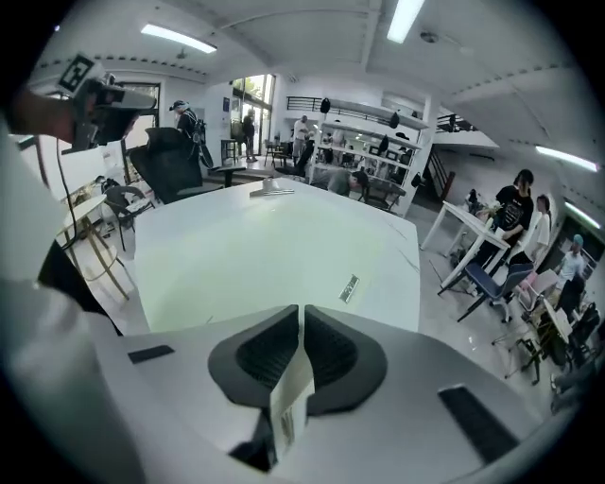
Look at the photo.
Check whether the spot at pixel (288, 275) lies at a greater depth than the spot at pixel (371, 196).
Nope
depth of the spot located at (254, 254)
Measure in millimetres.
249
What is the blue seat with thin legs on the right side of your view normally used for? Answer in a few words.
Sitting on
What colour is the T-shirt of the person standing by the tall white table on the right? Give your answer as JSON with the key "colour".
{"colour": "black"}
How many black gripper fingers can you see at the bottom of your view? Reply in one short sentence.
There are two black gripper fingers.
